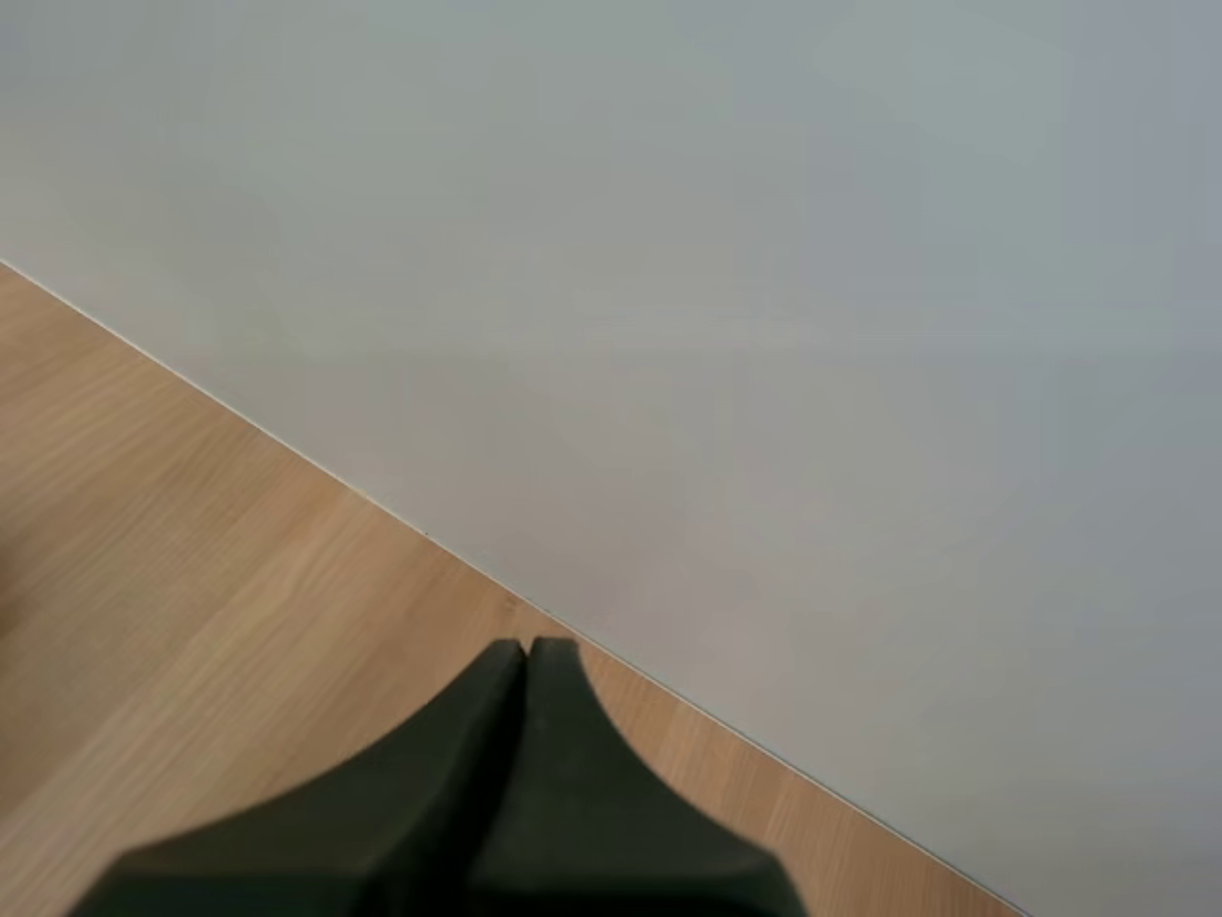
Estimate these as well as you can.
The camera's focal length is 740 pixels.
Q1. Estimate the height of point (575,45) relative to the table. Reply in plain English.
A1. Point (575,45) is 336 millimeters above the table.

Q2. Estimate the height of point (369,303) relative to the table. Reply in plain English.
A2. Measured up from the table, point (369,303) is at 169 millimeters.

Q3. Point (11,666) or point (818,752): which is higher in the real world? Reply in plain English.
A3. The one that's higher is point (818,752).

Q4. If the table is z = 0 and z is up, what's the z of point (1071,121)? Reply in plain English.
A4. Point (1071,121) is 389 millimeters above the table.

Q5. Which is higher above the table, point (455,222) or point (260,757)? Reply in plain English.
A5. Of point (455,222) and point (260,757), point (455,222) is higher.

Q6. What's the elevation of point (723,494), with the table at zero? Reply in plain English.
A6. Measured up from the table, point (723,494) is at 188 millimeters.

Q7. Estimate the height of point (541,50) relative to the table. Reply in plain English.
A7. Measured up from the table, point (541,50) is at 329 millimeters.

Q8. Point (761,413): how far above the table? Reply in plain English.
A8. Measured up from the table, point (761,413) is at 242 millimeters.

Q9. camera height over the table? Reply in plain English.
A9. The lens's height over the table is 443 millimeters.

